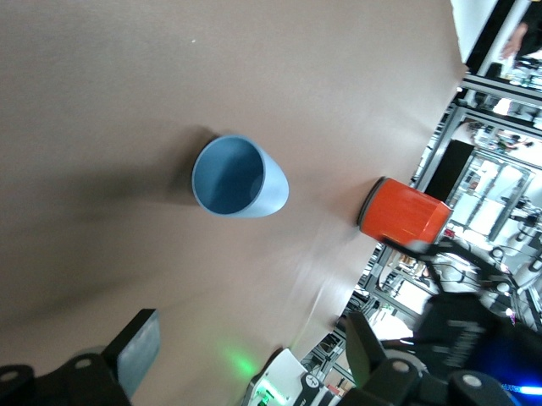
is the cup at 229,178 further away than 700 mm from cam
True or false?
false

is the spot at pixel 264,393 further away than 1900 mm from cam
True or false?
false

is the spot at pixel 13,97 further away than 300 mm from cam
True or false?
false

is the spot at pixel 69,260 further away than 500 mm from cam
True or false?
false

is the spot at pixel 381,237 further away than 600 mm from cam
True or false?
true

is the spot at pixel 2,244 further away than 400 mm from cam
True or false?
false

